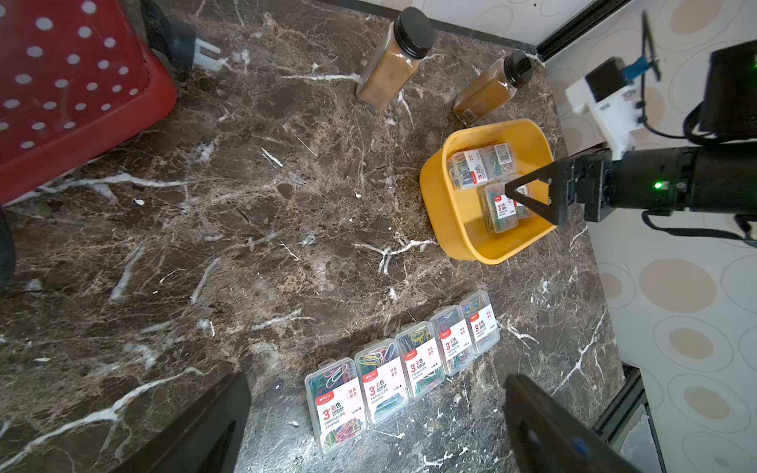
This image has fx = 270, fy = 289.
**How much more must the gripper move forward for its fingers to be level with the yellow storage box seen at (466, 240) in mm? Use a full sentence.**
Along where the gripper points, the separation between its tips and the yellow storage box is 214 mm.

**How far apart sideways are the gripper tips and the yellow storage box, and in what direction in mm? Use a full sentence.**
The horizontal offset in the image from the tool tip to the yellow storage box is 108 mm right.

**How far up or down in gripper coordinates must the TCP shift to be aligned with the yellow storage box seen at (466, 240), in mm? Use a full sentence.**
The gripper's vertical error to the yellow storage box seen at (466, 240), expressed in its own frame, is 57 mm down.

